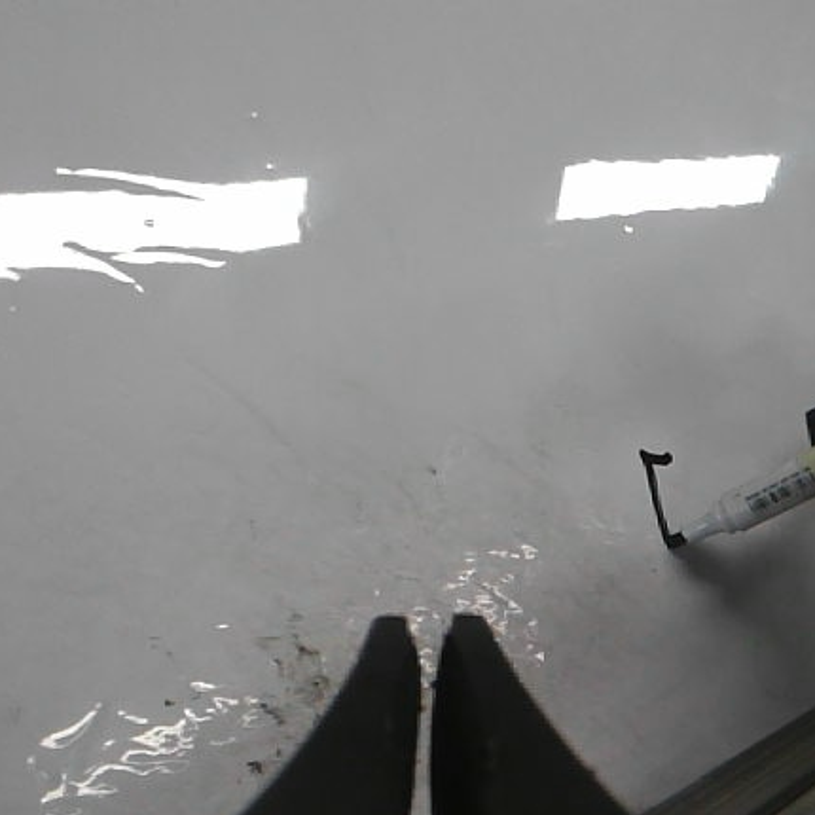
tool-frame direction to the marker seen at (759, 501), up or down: Down
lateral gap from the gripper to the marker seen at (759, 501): Right by 5 inches
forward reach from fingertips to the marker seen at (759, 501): 8 inches
